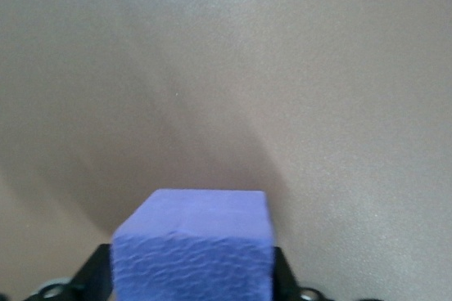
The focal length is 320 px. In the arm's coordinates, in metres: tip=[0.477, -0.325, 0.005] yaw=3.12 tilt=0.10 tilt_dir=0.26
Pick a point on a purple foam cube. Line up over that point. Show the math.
Purple foam cube: pixel (192, 262)
Spot straight below the gripper: (190, 267)
Gap right in the image ≈ 0.009 m
Gap up in the image ≈ 0.027 m
Image right, in the arm's axes = (cos(yaw), sin(yaw)) = (cos(3.12), sin(3.12)) = (-1.000, 0.022)
Image up, in the arm's axes = (-sin(yaw), cos(yaw)) = (-0.022, -1.000)
Move = gap right × image right + gap up × image up = 0.009 × (-1.000, 0.022) + 0.027 × (-0.022, -1.000) = (-0.010, -0.027) m
New position = tip + move = (0.477, -0.325) + (-0.010, -0.027) = (0.467, -0.352) m
Distance to move = √((-0.010)² + (-0.027)²) = 0.029 m
Lined up before moving (within 0.02 m)? 0.029 ≥ 0.02, so no
